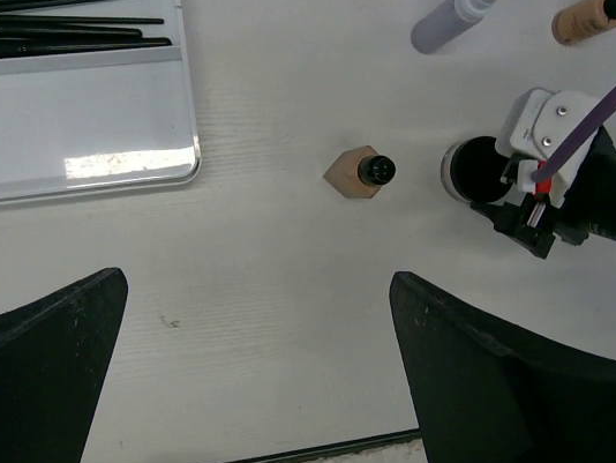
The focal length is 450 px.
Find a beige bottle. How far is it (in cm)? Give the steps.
Pixel: (583, 20)
Edge pixels: (582, 0), (596, 34)
Span in pixels = √((596 − 582)² + (34 − 0)²) = 37 px
Real span ≈ 3.2 cm
Distance from the camera = focal length × real span / span in pixels = 450 × 3.2 / 37 = 38.9 cm
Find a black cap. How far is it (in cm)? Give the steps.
Pixel: (377, 170)
Edge pixels: (359, 170), (395, 170)
Span in pixels = 395 − 359 = 36 px
Real span ≈ 2.6 cm
Distance from the camera = focal length × real span / span in pixels = 450 × 2.6 / 36 = 32.5 cm
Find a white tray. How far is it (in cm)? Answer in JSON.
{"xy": [73, 124], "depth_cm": 37.3}
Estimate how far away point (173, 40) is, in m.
0.382
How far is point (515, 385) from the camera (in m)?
0.074
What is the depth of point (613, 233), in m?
0.300
